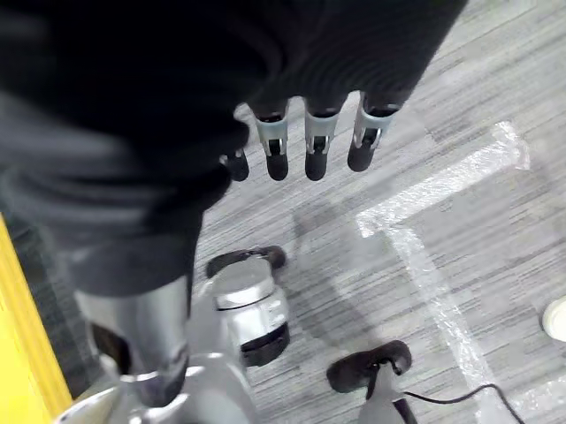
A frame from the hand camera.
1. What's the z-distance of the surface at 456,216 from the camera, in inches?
It's roughly 23.1 in from the lens.
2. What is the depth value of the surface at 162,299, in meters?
Approximately 0.070 m.
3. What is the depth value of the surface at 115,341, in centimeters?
Maybe 7.0 cm.
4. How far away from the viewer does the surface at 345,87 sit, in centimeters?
9.8 cm, roughly.
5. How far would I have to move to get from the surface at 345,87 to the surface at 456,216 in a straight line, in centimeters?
Somewhere around 61.2 cm.
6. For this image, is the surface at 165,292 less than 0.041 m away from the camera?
no
